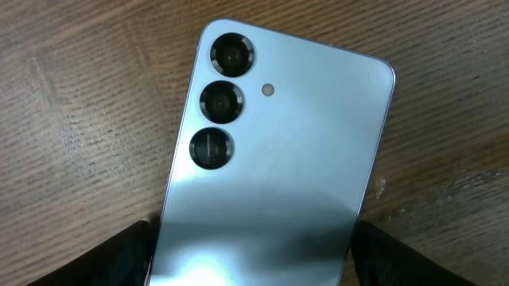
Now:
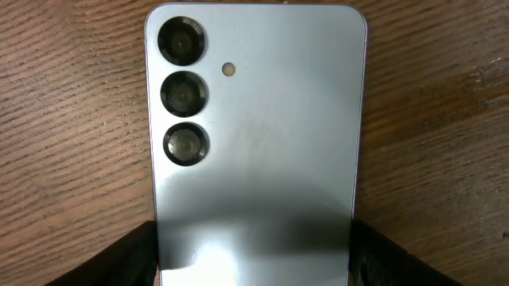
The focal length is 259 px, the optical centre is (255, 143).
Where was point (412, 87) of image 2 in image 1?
[464, 145]
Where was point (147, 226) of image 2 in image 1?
on the gripper
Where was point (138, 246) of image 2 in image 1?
on the gripper
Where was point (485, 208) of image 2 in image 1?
out of view
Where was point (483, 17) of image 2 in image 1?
out of view
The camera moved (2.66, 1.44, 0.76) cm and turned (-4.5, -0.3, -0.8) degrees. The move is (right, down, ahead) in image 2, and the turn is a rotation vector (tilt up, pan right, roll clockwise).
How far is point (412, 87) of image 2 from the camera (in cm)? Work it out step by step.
Match in image 1: (464, 145)
Lens distortion: small
With the camera's turn undone = (464, 145) rotated by (4.5, 0.3, 0.8) degrees = (467, 128)
Disparity in x = 467 − 412 = 55 px
Pixels from centre = 467 − 255 = 212 px
Depth = (focal length × move right − pixels from centre × move ahead) ÷ disparity = (259 × 2.66 − 212 × 0.76) ÷ 55 = (688.94 − 161.12) ÷ 55 = 527.82 ÷ 55 = 9.6 cm
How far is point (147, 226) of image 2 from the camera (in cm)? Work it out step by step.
Match in image 1: it moves with the camera, so can't triangulate
Estimated depth ≈ 8.7 cm
